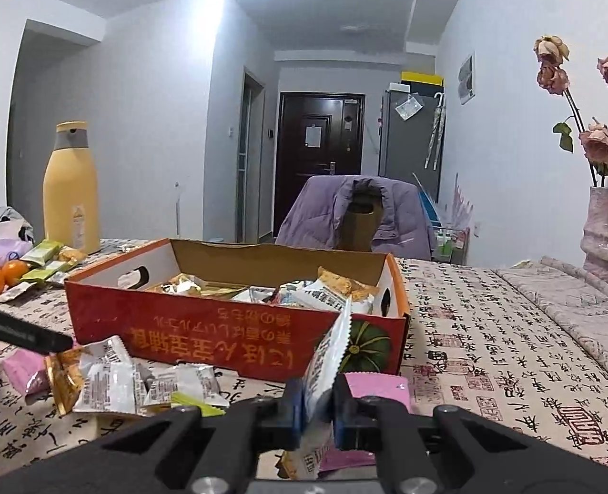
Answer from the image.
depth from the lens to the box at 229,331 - 0.27 m
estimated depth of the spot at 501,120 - 1.53 m
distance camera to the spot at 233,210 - 3.68 m
